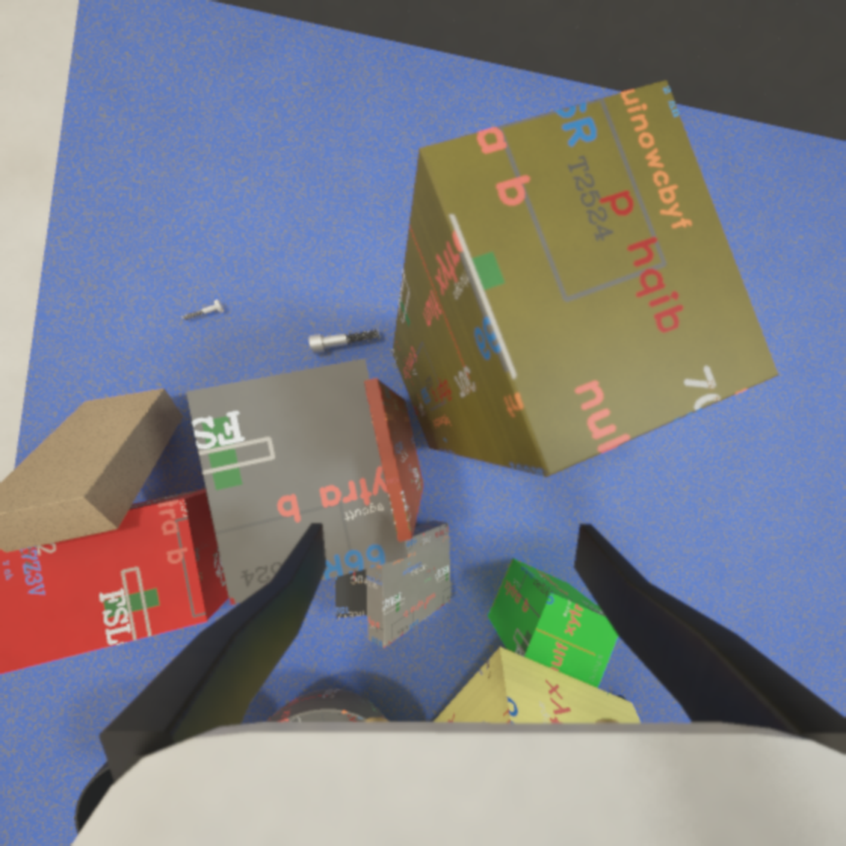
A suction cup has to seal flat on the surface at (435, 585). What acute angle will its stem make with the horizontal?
Approx. 46 deg.

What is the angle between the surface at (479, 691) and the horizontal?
Approx. 90 deg.

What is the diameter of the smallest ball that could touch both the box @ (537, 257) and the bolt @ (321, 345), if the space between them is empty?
Approx. 1.5 centimeters.

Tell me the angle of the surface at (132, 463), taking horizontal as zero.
Approx. 90 deg.

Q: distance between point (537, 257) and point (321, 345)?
Approx. 22.4 centimeters.

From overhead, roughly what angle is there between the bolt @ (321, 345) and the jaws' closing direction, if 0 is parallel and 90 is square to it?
Approx. 12 deg.

